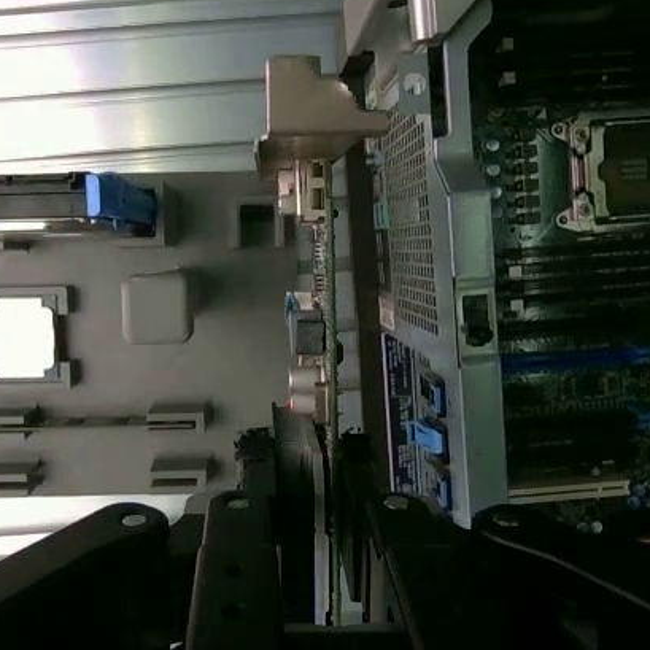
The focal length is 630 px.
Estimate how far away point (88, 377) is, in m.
0.404
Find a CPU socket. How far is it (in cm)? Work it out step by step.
Pixel: (633, 158)
Edge pixels: (630, 111), (637, 228)
Size in the image = sqrt((637 - 630)^2 + (228 - 111)^2) = 117 px
Physical size ≈ 7.3 cm
Distance = focal length * physical size / size in the image = 630 * 7.3 / 117 = 39.3 cm
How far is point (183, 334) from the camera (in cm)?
26.6
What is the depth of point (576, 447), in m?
0.396
